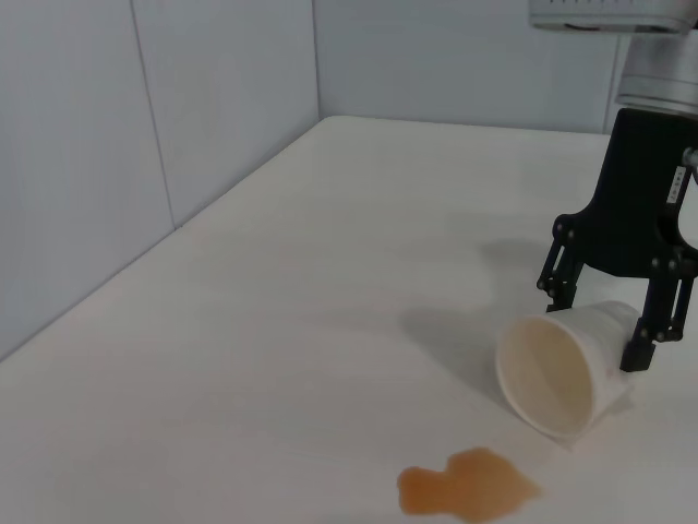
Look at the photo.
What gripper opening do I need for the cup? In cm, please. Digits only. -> 7.6
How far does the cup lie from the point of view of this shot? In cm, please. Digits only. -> 42.1
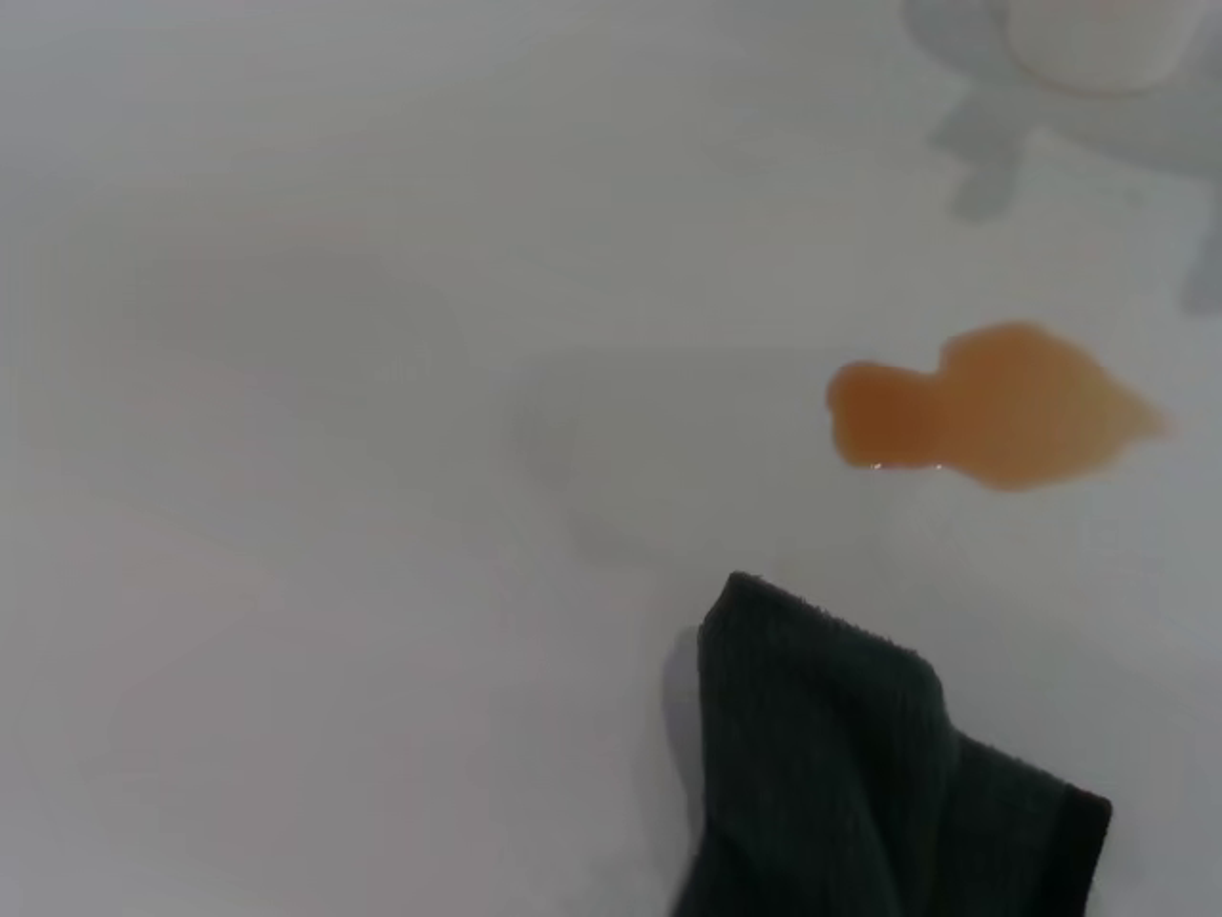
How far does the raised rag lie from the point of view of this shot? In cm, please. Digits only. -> 22.2
